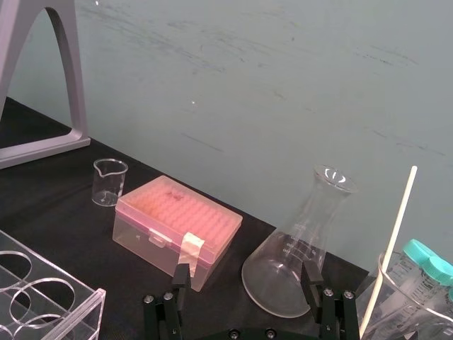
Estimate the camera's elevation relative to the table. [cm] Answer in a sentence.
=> The lens's height over the table is 23.2 centimetres.
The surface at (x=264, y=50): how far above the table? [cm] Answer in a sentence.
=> Relative to the table, the height of the surface at (x=264, y=50) is 22.3 centimetres.
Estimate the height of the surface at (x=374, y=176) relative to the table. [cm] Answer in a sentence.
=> Relative to the table, the height of the surface at (x=374, y=176) is 6.5 centimetres.
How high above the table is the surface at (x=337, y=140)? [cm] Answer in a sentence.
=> Relative to the table, the height of the surface at (x=337, y=140) is 10.5 centimetres.
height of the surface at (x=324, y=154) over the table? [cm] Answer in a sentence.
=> The surface at (x=324, y=154) is 6.5 centimetres above the table.
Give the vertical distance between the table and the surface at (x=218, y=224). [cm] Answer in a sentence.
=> The surface at (x=218, y=224) is 5.0 centimetres above the table.
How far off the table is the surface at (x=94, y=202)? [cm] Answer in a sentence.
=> Relative to the table, the height of the surface at (x=94, y=202) is 0.0 centimetres.
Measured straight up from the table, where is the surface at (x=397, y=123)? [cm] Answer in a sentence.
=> Relative to the table, the height of the surface at (x=397, y=123) is 18.4 centimetres.
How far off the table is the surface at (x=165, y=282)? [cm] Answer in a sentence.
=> Measured up from the table, the surface at (x=165, y=282) is at 0.0 centimetres.
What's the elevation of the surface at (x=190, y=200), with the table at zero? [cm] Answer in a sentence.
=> Relative to the table, the height of the surface at (x=190, y=200) is 5.1 centimetres.
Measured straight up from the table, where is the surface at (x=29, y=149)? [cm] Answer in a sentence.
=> Relative to the table, the height of the surface at (x=29, y=149) is 1.6 centimetres.
